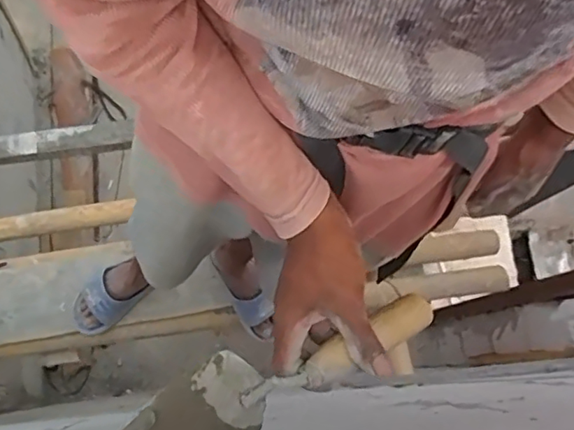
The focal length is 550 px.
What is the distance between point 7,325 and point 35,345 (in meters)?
0.079

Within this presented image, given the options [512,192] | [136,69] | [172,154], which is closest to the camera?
[136,69]

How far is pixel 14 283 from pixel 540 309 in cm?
134.5

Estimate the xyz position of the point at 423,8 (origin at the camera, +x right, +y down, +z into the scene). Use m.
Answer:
(0.055, -0.087, 0.259)

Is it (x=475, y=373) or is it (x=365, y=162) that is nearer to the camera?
(x=365, y=162)

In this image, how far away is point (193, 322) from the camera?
4.224 feet

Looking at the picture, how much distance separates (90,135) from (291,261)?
1.119 metres

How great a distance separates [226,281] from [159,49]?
2.983 feet

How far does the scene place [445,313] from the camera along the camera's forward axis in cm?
199.3

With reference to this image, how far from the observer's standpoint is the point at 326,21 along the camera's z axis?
282 millimetres

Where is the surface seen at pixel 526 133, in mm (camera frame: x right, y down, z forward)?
(222, -74, 584)

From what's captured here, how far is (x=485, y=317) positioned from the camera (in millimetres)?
1822

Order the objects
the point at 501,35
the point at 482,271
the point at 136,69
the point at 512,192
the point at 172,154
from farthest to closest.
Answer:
the point at 482,271, the point at 512,192, the point at 172,154, the point at 136,69, the point at 501,35

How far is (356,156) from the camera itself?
0.455 meters

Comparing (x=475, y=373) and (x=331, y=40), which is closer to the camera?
(x=331, y=40)

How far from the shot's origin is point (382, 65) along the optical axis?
312mm

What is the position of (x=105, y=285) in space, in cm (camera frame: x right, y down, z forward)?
(-40.8, 15.9, 118.0)

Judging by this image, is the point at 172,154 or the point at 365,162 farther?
the point at 172,154

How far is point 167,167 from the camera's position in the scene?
573 mm

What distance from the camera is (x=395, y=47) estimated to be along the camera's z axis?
292 millimetres

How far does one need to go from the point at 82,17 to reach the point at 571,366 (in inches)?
40.39

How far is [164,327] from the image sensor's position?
1262 millimetres

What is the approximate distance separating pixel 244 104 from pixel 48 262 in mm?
984
